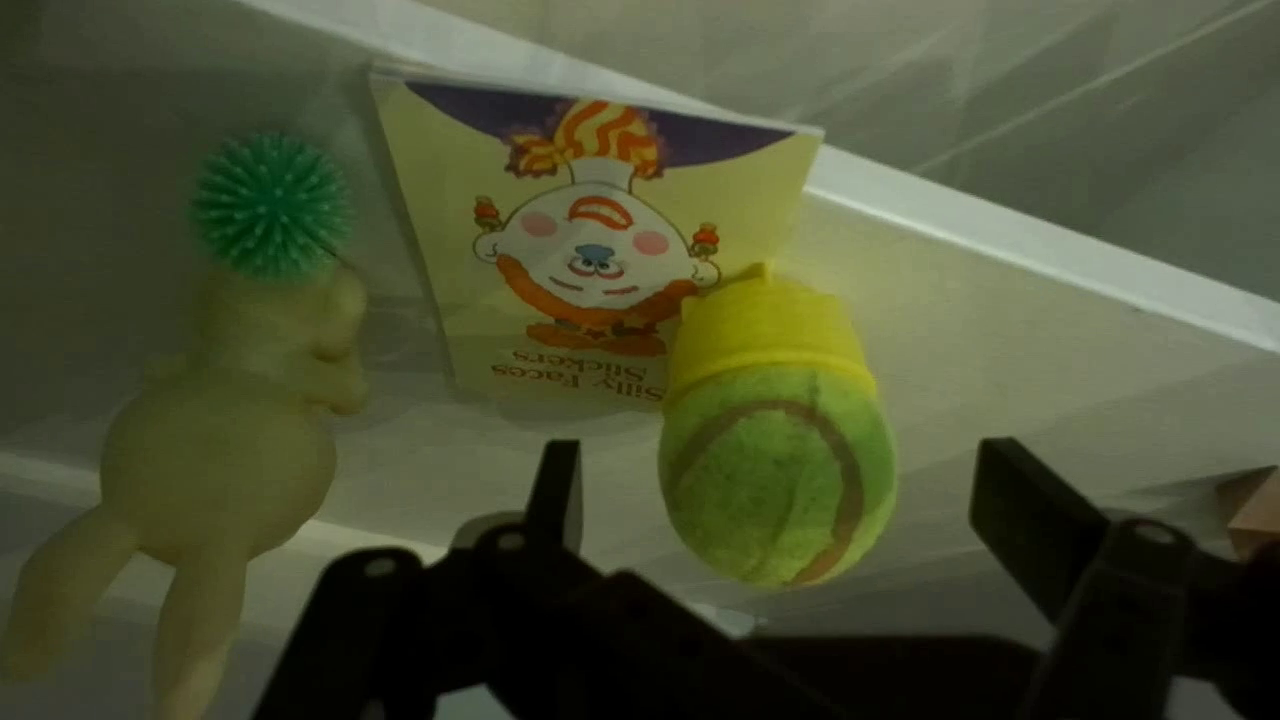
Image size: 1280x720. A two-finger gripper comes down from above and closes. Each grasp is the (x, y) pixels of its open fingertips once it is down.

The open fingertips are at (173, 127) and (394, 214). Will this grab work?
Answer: Yes

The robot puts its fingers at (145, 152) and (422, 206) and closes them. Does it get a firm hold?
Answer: Yes

